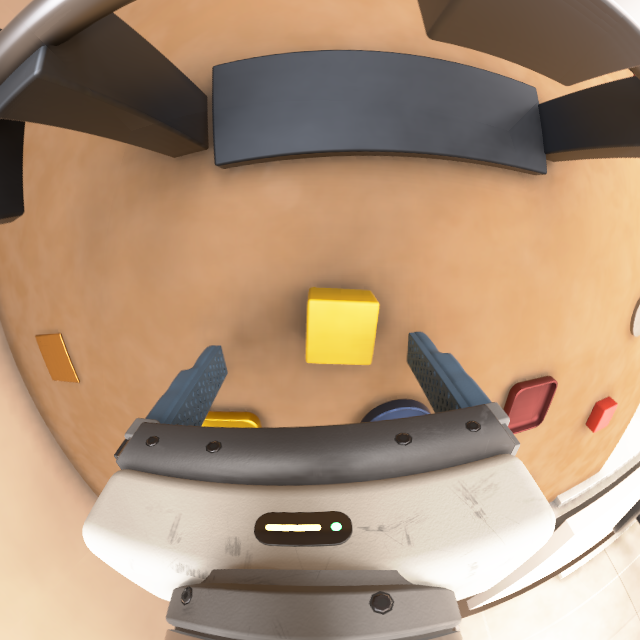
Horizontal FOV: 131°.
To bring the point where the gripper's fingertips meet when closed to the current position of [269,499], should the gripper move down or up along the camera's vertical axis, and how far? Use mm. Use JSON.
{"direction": "down", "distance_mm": 18}

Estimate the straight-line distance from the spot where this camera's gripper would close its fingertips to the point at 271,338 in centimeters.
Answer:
4.0

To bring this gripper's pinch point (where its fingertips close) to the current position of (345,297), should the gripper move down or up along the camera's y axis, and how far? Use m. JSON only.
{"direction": "up", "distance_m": 0.033}

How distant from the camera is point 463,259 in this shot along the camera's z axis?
169mm

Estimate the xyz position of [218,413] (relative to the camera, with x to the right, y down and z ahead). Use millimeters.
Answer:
(-81, 75, 206)

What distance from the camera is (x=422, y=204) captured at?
6.15 inches

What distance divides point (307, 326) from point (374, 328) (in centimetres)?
3.8

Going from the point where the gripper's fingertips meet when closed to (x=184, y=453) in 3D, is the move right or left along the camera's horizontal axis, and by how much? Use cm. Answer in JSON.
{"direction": "left", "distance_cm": 3.4}

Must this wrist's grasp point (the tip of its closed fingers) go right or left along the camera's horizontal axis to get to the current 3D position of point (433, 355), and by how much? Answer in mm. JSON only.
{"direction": "right", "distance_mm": 58}

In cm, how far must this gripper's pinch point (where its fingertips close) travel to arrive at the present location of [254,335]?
4.9

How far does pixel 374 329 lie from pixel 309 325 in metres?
0.04

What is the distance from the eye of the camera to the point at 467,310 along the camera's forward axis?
0.18m

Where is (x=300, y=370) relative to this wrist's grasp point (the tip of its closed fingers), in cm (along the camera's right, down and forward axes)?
(-1.1, 1.6, 3.5)

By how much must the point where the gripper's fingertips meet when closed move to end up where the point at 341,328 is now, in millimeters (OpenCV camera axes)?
(15, -15, -7)

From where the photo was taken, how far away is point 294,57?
0.11 metres

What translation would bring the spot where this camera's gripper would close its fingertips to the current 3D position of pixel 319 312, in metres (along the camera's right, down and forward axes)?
(0.003, -0.024, -0.011)

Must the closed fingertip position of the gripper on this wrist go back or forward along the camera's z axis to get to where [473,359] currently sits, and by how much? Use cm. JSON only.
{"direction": "forward", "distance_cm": 3.5}

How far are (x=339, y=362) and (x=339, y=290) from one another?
4.3 cm

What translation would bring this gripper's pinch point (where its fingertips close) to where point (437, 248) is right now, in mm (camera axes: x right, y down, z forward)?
(79, -67, 4)

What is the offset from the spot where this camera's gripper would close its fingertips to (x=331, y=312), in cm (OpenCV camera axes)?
(0.9, -2.4, -1.1)
